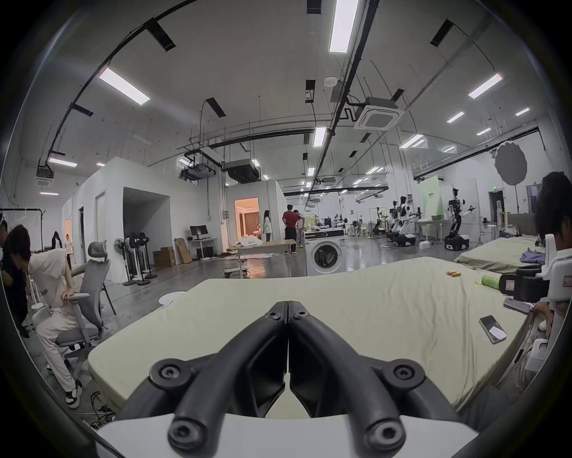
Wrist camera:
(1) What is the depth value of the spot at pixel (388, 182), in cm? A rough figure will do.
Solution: I'd say 686 cm.
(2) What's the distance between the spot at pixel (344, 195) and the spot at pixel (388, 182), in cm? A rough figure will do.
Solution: It comes to 242 cm.
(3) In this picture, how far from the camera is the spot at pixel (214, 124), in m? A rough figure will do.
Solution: It's about 5.64 m away.
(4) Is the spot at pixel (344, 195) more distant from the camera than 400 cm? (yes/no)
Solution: Yes
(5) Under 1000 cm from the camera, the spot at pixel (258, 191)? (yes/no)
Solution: Yes
